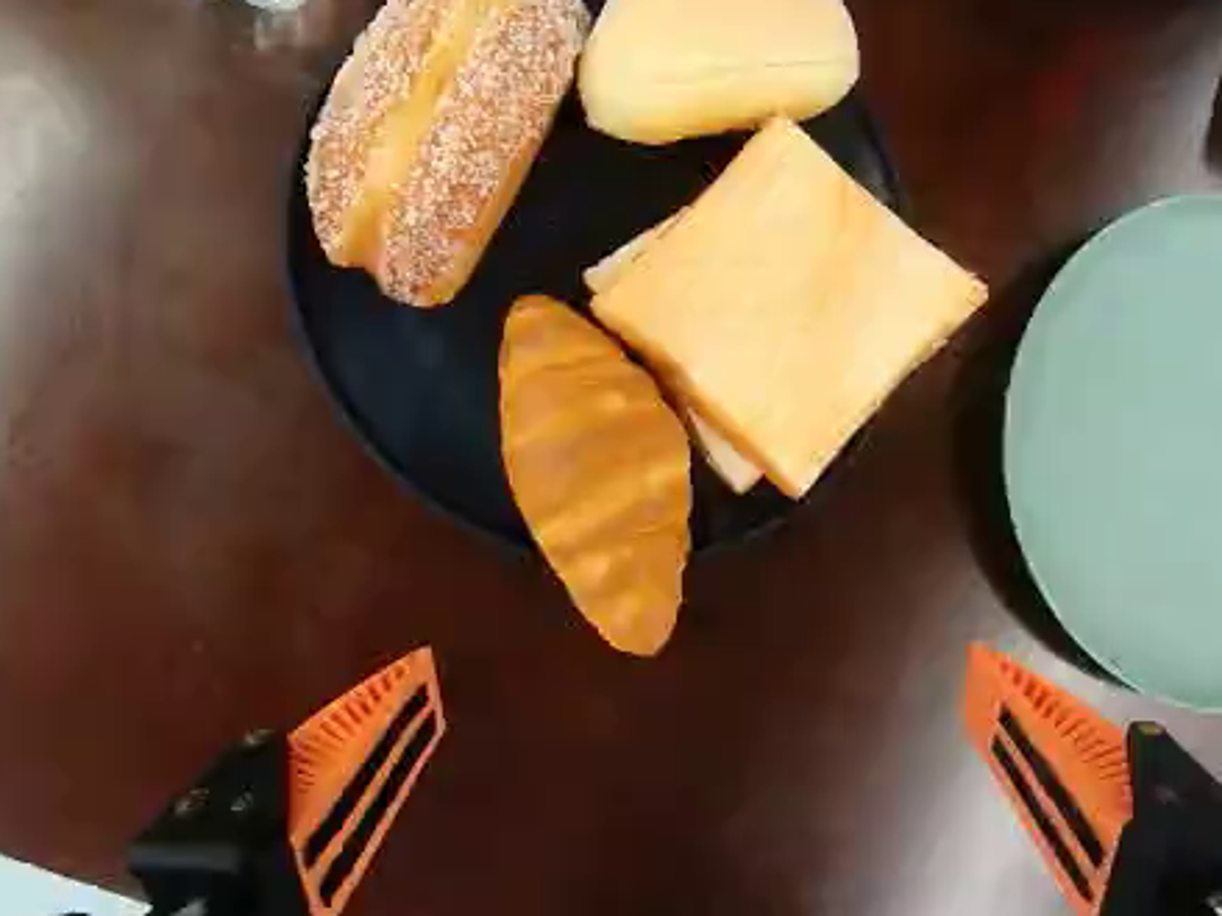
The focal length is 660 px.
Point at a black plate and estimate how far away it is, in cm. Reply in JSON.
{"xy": [410, 380], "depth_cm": 26.3}
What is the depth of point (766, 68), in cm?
24.8
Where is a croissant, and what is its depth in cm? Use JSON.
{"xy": [594, 474], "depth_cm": 22.7}
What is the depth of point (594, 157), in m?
0.281
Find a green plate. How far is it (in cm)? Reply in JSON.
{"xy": [1217, 460], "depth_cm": 33.2}
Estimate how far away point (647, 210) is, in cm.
28.6
